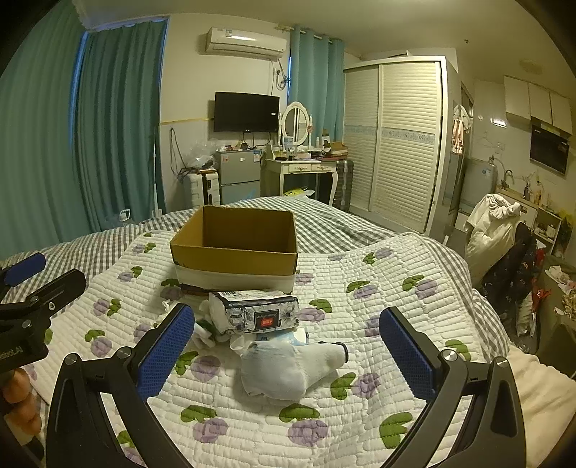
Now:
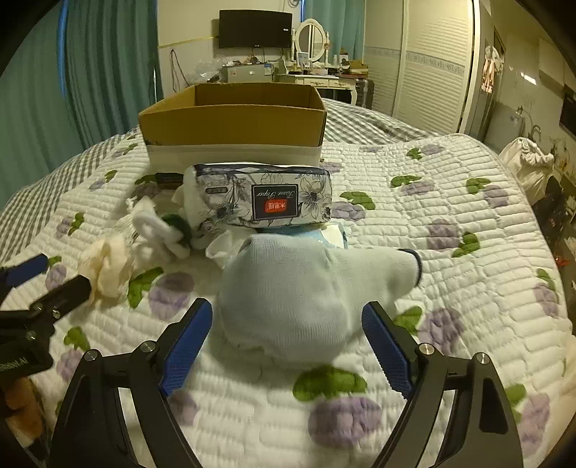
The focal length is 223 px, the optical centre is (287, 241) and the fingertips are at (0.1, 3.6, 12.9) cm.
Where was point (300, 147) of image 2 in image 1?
[281, 276]
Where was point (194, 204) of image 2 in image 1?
[224, 323]
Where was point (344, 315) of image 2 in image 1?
[302, 378]
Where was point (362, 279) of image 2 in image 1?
[312, 361]
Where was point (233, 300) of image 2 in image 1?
[249, 371]
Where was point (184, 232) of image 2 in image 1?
[212, 332]
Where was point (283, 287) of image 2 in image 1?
[272, 366]
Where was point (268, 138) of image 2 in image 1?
[260, 271]
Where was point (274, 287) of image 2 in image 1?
[268, 366]
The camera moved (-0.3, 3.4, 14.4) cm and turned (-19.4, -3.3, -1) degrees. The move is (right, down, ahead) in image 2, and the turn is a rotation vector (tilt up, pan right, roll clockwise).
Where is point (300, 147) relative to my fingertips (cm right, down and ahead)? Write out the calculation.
Same point in image 1: (281, 276)
Lens distortion: too large to triangulate
Depth ≈ 22.4 cm
Right of the camera ≈ 1.4 cm
Down from the camera ≈ -10.2 cm
Offset = (right, down, depth) - fingertips = (1.4, -10.2, 22.4) - (0.1, 3.6, 12.9) = (1.3, -13.8, 9.5) cm
Between the fingers? no
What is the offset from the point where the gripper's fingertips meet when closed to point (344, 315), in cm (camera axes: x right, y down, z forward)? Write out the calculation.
Same point in image 1: (302, 378)
Lens distortion: large, but it mostly cancels out here
Without the rotation = (302, 378) rotated by (19.4, 3.3, 1) degrees = (311, 290)
Parallax in x = 311 - 344 = -33 px
Pixels from centre = 311 - 287 = 24 px
Depth = (focal length · move right - pixels from centre · move ahead) / parallax = (223 · (-0.3) - 24 · 14.4) / (-33) = (-66.9 - 345.6) / (-33) = -412.5 / (-33) = 12.5 cm
Right of the camera ≈ 3.4 cm
Down from the camera ≈ 4.4 cm
Offset = (right, down, depth) - fingertips = (3.4, 4.4, 12.5) - (0.1, 3.6, 12.9) = (3.3, 0.8, -0.4) cm
Between the fingers? maybe
